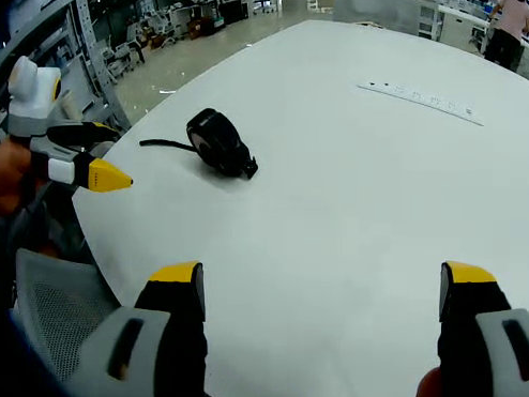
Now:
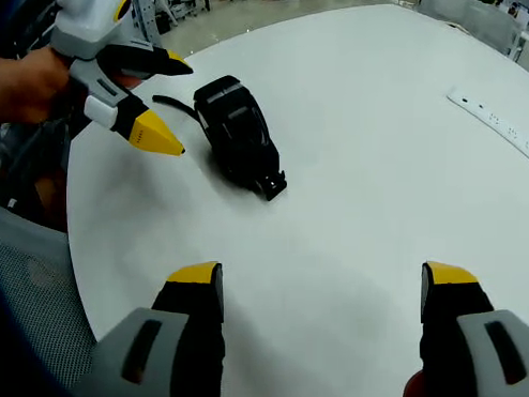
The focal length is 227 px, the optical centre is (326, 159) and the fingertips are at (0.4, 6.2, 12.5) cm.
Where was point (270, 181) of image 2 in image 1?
[247, 166]
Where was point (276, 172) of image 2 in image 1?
[249, 160]
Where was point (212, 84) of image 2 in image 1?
[198, 115]
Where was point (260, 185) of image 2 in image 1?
[243, 170]
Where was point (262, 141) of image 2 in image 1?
[236, 144]
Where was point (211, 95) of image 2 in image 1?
[201, 121]
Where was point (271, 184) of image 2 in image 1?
[248, 168]
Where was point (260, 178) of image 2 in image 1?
[241, 166]
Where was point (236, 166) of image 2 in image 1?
[225, 161]
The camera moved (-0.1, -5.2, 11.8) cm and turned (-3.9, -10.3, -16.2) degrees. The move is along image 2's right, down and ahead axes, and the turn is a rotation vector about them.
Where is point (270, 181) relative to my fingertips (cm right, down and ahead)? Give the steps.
In image 1: (247, 166)
Lens distortion: small
Corrected for the turn = (247, 166) rotated by (3.9, 10.3, 16.2) degrees = (293, 135)
Disparity in y = 135 − 181 = -46 px
Pixels from centre = 135 − 159 = -24 px
Depth = (focal length × move down − pixels from centre × move ahead) ÷ disparity = (227 × (-5.2) − (-24) × 11.8) ÷ (-46) = (-1180.4 − (-283.2)) ÷ (-46) = -897.2 ÷ (-46) = 19.5 cm
Right of the camera = (x − centre x) × depth ÷ focal length = (270 − 326) × 19.5 ÷ 227 = -4.8 cm
Down from the camera = (y − centre y) × depth ÷ focal length = (181 − 159) × 19.5 ÷ 227 = 1.9 cm
From the fingertips = (right, down, depth) − fingertips = (-4.8, 1.9, 19.5) − (0.4, 6.2, 12.5) = (-5.2, -4.3, 7.0) cm
Between the fingers? no
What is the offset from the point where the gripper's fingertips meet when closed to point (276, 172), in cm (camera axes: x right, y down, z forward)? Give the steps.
In image 1: (249, 160)
Lens distortion: small
Corrected for the turn = (249, 160) rotated by (3.9, 10.3, 16.2) degrees = (296, 130)
Disparity in y = 130 − 172 = -42 px
Pixels from centre = 130 − 159 = -29 px
Depth = (focal length × move down − pixels from centre × move ahead) ÷ disparity = (227 × (-5.2) − (-29) × 11.8) ÷ (-42) = (-1180.4 − (-342.2)) ÷ (-42) = -838.2 ÷ (-42) = 20.0 cm
Right of the camera = (x − centre x) × depth ÷ focal length = (276 − 326) × 20.0 ÷ 227 = -4.4 cm
Down from the camera = (y − centre y) × depth ÷ focal length = (172 − 159) × 20.0 ÷ 227 = 1.1 cm
From the fingertips = (right, down, depth) − fingertips = (-4.4, 1.1, 20.0) − (0.4, 6.2, 12.5) = (-4.8, -5.1, 7.5) cm
Between the fingers? no
